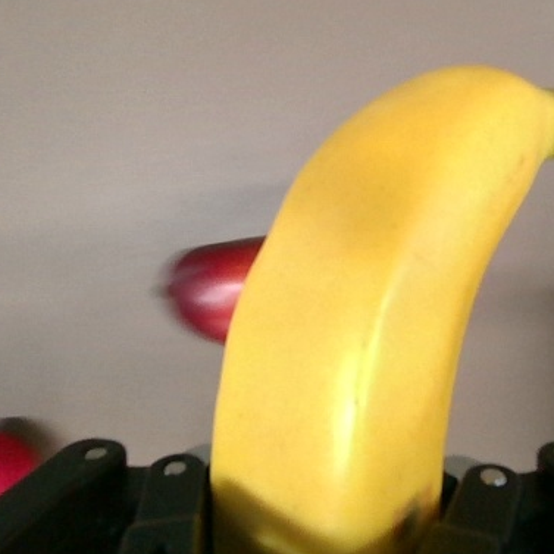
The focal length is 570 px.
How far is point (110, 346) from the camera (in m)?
0.394
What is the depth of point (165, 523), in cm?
9.2
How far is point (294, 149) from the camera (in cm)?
36.4
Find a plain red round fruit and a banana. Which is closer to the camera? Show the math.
Plain red round fruit: at (207, 277), depth ≈ 32.6 cm
Banana: at (359, 296), depth ≈ 9.2 cm
Comparison: 9.2 < 32.6
Answer: banana
